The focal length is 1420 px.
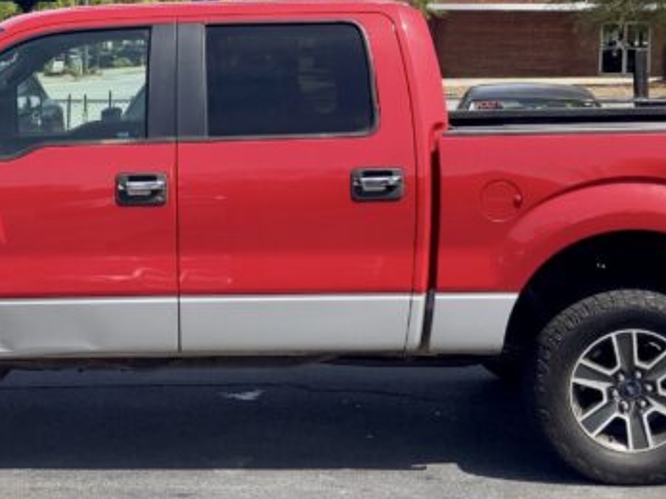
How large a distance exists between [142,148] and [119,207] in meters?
0.26

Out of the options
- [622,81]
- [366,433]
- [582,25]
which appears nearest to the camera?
[366,433]

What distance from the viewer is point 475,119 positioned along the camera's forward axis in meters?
6.77

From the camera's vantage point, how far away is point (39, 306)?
5530 millimetres

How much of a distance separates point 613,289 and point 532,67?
167 feet

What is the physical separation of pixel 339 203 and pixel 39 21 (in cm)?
146

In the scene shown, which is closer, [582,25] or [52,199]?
[52,199]

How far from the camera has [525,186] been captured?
18.5 ft

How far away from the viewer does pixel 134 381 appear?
752cm

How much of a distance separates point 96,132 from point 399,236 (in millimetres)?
1272

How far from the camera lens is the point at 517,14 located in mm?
55701

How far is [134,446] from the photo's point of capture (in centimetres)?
633

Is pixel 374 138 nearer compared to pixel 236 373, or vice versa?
pixel 374 138

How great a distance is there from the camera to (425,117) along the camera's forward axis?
5669 millimetres

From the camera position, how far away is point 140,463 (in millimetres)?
6070

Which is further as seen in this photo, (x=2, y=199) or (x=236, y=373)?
(x=236, y=373)

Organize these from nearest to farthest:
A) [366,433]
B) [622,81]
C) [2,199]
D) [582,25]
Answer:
[2,199]
[366,433]
[582,25]
[622,81]

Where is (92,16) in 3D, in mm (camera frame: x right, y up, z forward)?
(-981, 955, 5699)

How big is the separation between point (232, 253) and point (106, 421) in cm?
158

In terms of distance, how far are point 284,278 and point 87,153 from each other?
3.03ft

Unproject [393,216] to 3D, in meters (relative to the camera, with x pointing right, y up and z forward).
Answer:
(0.23, 0.13, 5.60)

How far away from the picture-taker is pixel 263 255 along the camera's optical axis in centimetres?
559

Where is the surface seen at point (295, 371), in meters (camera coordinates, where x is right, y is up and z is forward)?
(-0.21, -0.67, 7.77)
